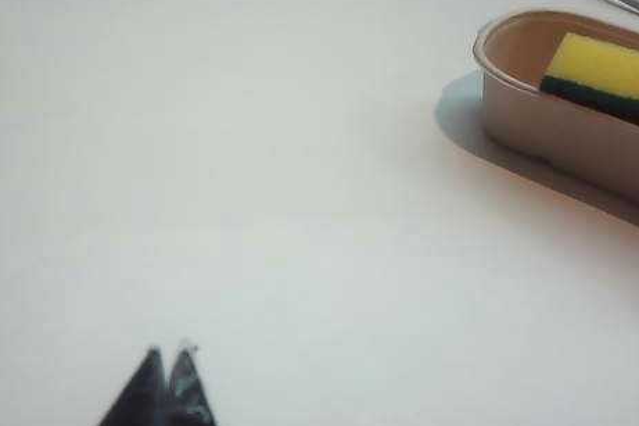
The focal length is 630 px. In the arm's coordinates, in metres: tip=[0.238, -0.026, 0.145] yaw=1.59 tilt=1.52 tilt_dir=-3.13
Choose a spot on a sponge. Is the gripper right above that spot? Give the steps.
Sponge: at (610, 78)
Spot straight below the gripper: below the picture
Error right in the picture ≈ 0.189 m
Error up in the picture ≈ 0.207 m
Picture right, in the arm's axes = (cos(yaw), sin(yaw)) = (cos(1.59), sin(1.59)) = (-0.019, 1.000)
Picture up, in the arm's axes = (-sin(yaw), cos(yaw)) = (-1.000, -0.019)
Move = error right × picture right + error up × picture up = 0.189 × (-0.019, 1.000) + 0.207 × (-1.000, -0.019) = (-0.211, 0.185) m
Target = tip + move = (0.238, -0.026) + (-0.211, 0.185) = (0.027, 0.159) m
Length of the move = √((-0.211)² + 0.185²) = 0.281 m
Lined up (within 0.02 m)? 0.281 ≥ 0.02, so no
